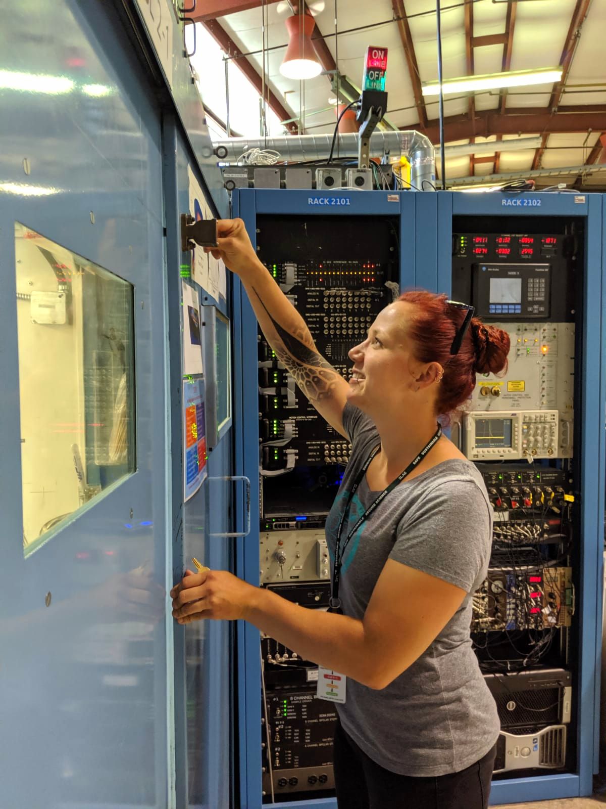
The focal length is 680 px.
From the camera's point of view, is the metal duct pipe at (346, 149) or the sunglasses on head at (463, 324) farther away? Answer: My answer is the metal duct pipe.
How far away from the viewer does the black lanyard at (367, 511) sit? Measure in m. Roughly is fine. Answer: The camera is 1.44 m from the black lanyard at (367, 511).
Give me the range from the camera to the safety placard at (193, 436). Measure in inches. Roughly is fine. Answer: I'd say 53 in.
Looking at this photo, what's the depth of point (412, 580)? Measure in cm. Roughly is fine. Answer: The depth is 124 cm.
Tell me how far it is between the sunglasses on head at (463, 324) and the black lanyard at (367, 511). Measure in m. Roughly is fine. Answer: Roughly 0.45 m.
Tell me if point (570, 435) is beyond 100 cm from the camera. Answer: Yes
